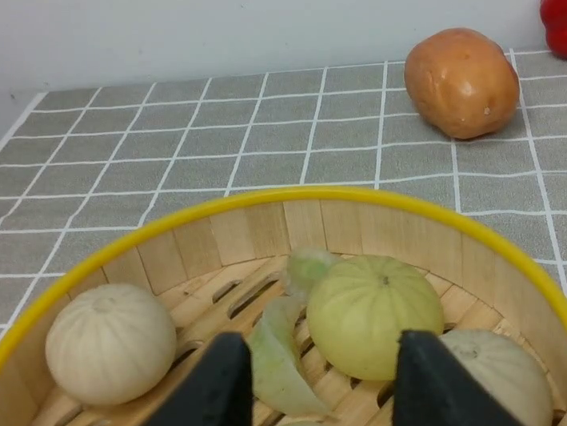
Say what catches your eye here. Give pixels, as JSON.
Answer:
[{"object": "steamer", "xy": [305, 194]}]

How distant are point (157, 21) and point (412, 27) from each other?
15.4 centimetres

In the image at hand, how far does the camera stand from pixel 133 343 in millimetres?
262

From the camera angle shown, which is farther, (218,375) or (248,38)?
(248,38)

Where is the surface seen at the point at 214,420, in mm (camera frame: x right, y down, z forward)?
(-8, 25, 87)

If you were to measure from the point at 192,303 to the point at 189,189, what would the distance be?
0.246ft

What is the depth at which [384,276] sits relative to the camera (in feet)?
0.88

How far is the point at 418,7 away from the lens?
1.370 ft

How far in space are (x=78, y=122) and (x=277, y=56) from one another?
12.5 centimetres

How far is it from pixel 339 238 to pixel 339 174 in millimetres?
50

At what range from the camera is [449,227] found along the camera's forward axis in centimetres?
28.1

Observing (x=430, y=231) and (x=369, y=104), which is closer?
(x=430, y=231)

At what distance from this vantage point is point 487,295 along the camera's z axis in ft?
0.91

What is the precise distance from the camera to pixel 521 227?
305 mm

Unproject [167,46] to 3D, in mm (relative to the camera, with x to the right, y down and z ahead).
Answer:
(-72, -103, 449)

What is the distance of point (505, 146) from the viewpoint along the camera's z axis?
34.8 centimetres

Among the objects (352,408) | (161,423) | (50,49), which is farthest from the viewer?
(50,49)

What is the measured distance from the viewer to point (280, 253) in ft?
1.04
